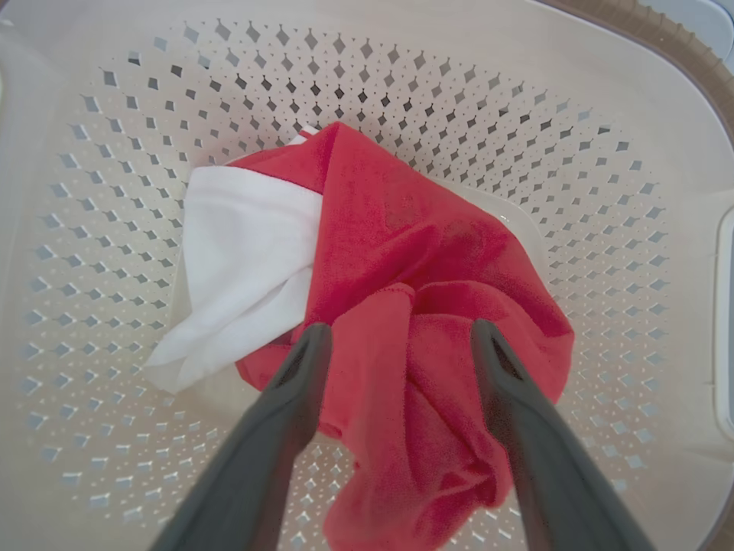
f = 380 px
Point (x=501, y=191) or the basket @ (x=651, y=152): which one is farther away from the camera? Point (x=501, y=191)
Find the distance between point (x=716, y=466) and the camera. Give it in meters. ~0.108 meters
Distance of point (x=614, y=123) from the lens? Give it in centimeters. ~14.3 centimeters
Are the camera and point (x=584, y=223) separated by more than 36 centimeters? No
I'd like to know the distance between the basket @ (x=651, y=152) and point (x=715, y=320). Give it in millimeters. ~69 millimeters
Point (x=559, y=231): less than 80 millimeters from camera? No
